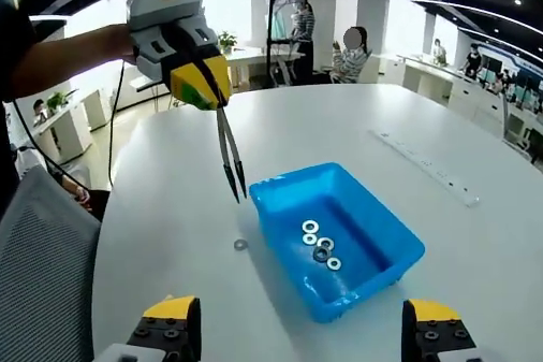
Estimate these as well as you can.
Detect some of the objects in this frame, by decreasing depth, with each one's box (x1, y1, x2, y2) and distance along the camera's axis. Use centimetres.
- green potted plant: [218, 31, 237, 54], 234.6 cm
- white power strip: [370, 130, 480, 207], 35.4 cm
- metal washer: [302, 219, 320, 234], 27.6 cm
- blue plastic bin: [250, 163, 425, 322], 25.0 cm
- metal washer: [312, 246, 331, 263], 24.7 cm
- metal washer: [326, 257, 342, 271], 23.8 cm

